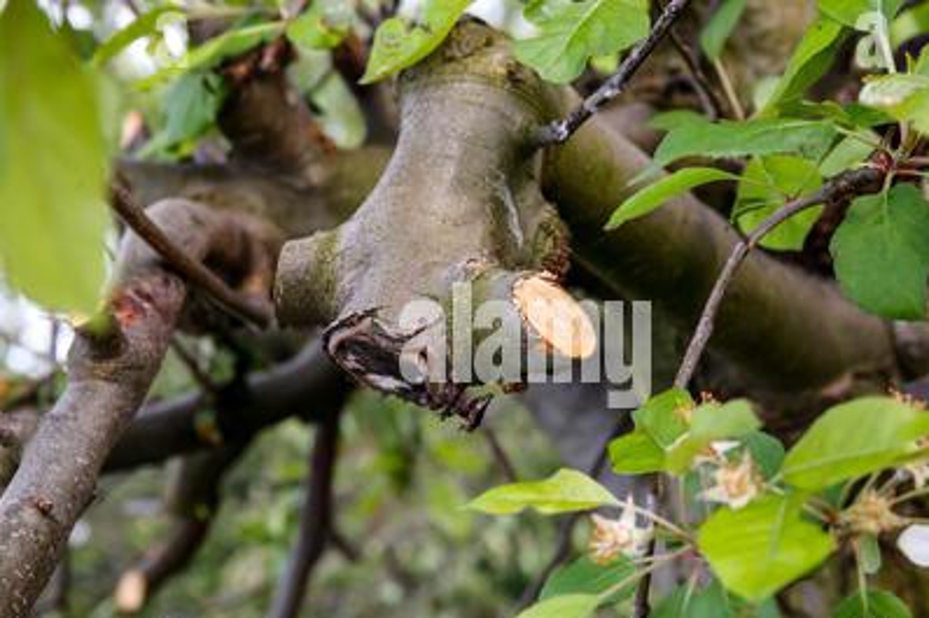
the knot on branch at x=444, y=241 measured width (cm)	9.5
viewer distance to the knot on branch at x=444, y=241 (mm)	601
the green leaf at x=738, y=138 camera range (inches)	22.5
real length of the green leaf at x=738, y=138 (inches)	2.2
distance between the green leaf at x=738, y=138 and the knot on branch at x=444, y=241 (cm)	10.4
